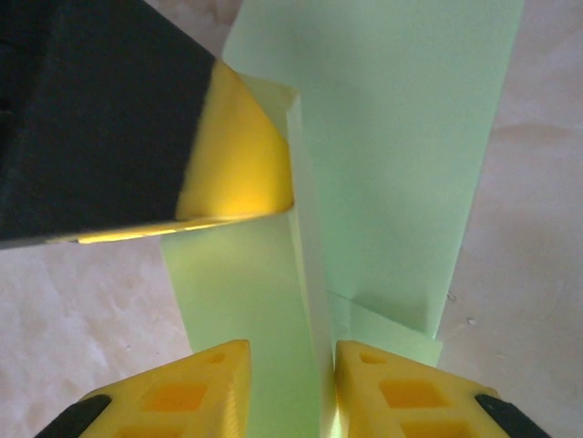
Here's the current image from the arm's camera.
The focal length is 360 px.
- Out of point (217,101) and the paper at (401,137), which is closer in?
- That's point (217,101).
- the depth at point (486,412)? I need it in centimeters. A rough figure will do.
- Point (486,412) sits about 6 centimeters away.
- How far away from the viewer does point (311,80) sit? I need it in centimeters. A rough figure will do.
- Around 13 centimeters.
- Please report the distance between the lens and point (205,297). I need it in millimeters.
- Roughly 135 millimeters.
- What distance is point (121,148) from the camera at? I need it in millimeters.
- Maybe 70 millimeters.
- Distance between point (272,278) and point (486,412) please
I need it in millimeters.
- 77 millimeters
